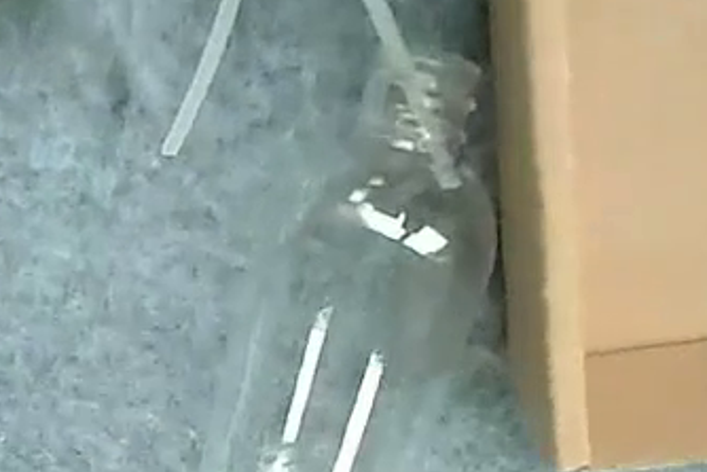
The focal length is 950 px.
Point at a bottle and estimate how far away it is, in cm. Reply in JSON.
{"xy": [369, 288], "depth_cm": 20.0}
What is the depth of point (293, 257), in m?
0.198
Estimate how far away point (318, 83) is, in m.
0.184
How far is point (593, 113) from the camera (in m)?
0.181
